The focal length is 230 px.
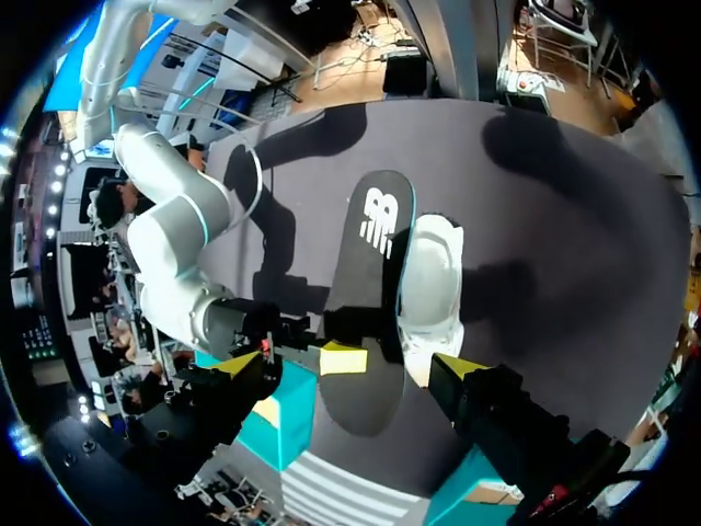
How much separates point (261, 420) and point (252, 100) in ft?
8.374

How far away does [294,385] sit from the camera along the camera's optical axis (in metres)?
0.458

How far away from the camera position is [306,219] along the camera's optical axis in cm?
50.7

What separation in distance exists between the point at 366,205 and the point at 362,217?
0.45 inches

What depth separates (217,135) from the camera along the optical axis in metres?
2.080

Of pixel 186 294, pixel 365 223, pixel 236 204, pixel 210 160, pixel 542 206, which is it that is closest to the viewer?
pixel 365 223

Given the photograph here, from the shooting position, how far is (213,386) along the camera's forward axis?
0.208ft

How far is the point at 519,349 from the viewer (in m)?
0.313

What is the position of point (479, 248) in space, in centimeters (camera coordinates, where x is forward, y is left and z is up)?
(34.7, -22.1, 3.4)

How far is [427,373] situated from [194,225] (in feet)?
1.350

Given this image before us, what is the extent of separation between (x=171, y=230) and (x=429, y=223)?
0.334 m

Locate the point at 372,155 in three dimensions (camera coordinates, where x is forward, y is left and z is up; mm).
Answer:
(424, -49, 228)

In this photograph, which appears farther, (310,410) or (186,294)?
(310,410)

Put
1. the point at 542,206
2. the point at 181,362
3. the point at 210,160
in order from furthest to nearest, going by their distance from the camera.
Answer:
the point at 181,362 > the point at 210,160 > the point at 542,206

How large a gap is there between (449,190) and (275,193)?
1.355 feet

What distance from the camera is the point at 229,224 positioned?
337 mm

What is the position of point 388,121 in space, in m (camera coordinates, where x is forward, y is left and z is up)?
(0.403, -0.082, 0.303)

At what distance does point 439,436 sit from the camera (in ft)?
1.248

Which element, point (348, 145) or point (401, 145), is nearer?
point (401, 145)

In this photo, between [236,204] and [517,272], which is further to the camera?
[236,204]

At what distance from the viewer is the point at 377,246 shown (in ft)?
0.625

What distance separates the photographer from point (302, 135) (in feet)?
1.654

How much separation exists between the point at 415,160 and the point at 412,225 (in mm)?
273
